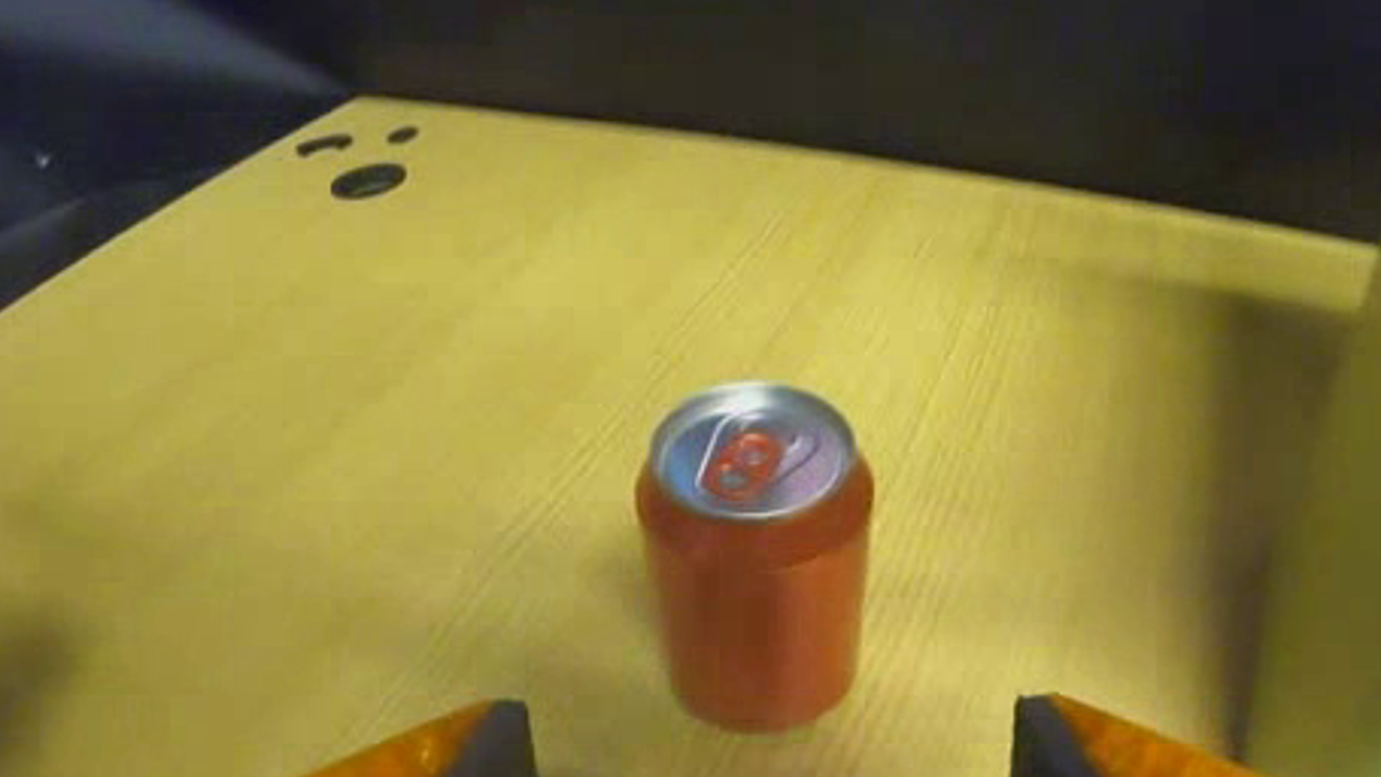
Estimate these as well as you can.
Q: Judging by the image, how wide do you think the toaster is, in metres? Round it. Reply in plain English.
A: I don't see a toaster.
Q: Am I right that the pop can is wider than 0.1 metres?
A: No.
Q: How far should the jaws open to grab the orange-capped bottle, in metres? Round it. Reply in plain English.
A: I can't spot any orange-capped bottle.
